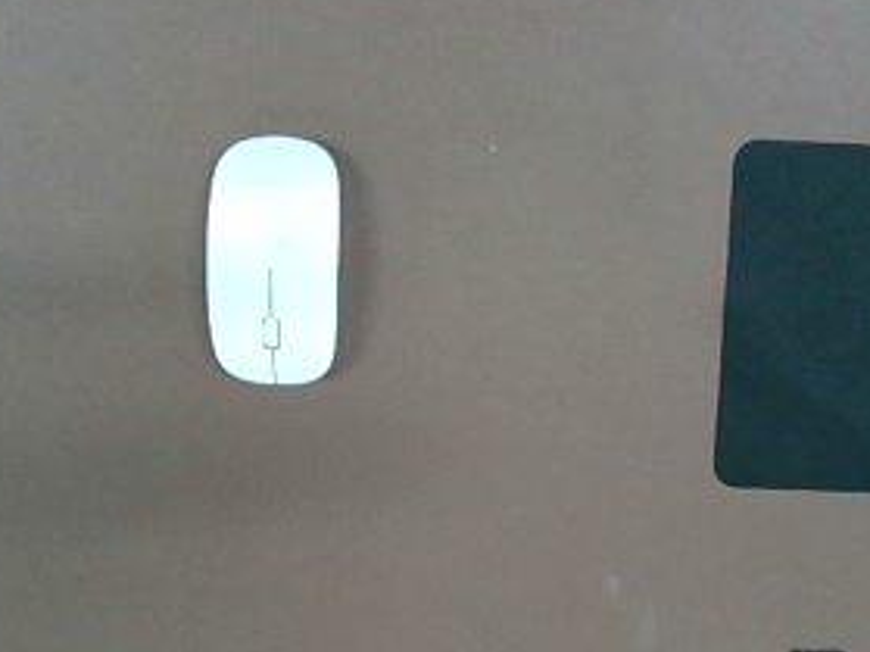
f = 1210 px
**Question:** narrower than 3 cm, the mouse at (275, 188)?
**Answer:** No.

